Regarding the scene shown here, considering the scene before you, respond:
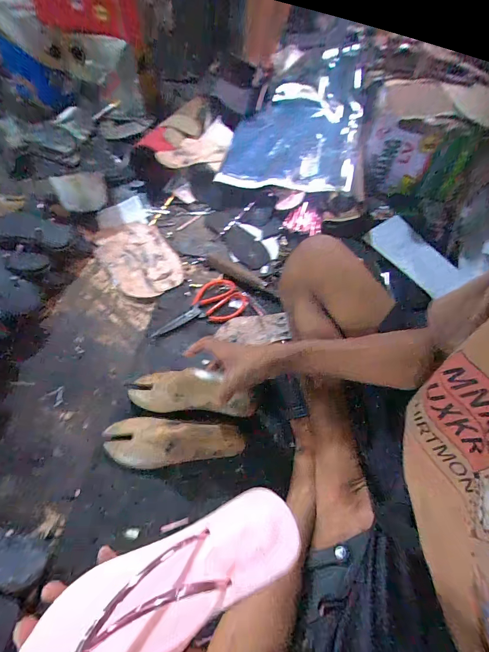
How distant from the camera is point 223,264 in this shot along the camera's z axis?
761 millimetres

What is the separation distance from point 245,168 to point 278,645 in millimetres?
929

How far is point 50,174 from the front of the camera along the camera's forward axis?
81.0 cm

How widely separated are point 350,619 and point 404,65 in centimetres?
106.5

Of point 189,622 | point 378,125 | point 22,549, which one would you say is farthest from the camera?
point 378,125

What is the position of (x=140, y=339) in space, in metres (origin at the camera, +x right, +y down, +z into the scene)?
(-0.220, 0.028, 0.674)

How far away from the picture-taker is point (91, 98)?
4.265 feet

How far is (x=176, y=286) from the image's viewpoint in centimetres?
72.6

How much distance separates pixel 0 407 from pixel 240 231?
0.63 meters

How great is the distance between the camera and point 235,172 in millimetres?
851

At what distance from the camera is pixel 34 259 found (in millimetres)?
712

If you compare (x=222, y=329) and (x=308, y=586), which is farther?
(x=222, y=329)

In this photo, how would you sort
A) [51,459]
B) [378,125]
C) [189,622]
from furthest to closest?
1. [378,125]
2. [51,459]
3. [189,622]

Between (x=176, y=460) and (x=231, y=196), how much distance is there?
65.2 centimetres

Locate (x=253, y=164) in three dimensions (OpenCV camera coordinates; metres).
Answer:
(0.023, -0.438, 0.861)

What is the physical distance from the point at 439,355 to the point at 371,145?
0.64 metres

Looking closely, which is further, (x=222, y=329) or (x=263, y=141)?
(x=263, y=141)

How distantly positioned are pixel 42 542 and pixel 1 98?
5.922ft

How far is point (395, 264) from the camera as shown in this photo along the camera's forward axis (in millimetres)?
794

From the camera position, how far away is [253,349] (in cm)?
47.4

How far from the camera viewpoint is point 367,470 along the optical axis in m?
0.46

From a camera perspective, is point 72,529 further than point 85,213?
No

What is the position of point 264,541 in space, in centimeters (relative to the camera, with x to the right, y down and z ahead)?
(1.8, 19.8, 29.3)
